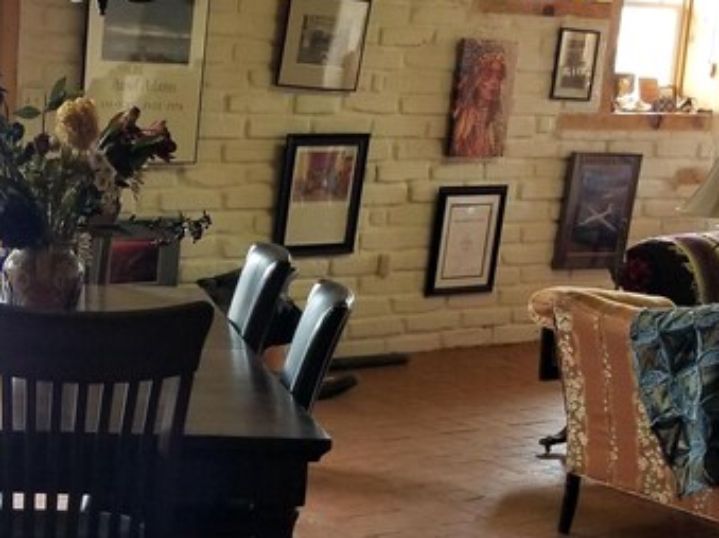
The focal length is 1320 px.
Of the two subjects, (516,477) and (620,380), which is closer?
(620,380)

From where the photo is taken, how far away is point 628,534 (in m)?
4.25

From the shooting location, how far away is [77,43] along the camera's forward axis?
515cm

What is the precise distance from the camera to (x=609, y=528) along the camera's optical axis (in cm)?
430

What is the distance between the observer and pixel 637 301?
4023 mm

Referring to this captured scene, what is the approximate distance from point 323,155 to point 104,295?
7.50 ft

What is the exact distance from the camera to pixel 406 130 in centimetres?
611

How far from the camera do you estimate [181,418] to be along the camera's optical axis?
7.92ft

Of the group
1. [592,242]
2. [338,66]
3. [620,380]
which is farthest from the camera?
[592,242]

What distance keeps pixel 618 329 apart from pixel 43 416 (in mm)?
1818

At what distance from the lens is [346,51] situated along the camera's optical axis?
19.0ft

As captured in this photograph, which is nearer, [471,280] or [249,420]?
[249,420]

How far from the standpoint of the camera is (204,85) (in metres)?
5.47

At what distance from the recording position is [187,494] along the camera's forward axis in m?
2.70

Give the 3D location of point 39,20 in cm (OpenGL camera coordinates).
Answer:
(-123, 96, -504)

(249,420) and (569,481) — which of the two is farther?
(569,481)

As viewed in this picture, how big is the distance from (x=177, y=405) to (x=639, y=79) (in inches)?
211

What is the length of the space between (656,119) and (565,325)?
3371mm

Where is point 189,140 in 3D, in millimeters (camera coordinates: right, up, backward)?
(-703, 532, -5454)

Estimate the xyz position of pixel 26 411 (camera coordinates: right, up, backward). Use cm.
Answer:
(-59, -25, -235)

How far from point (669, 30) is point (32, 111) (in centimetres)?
508

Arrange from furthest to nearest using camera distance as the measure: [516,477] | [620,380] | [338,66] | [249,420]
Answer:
[338,66] → [516,477] → [620,380] → [249,420]

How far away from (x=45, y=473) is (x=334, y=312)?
78cm
